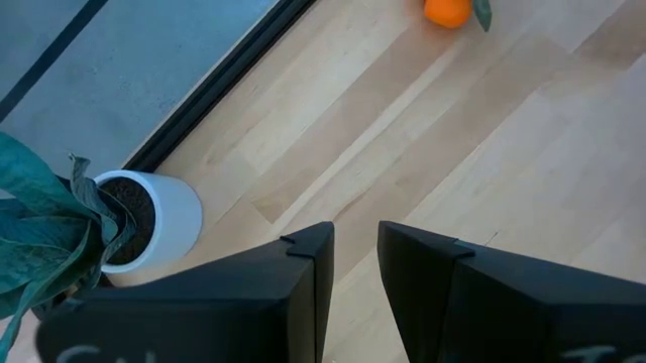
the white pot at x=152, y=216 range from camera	29 centimeters
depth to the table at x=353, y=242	34 centimeters
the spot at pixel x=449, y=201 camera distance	33 centimeters
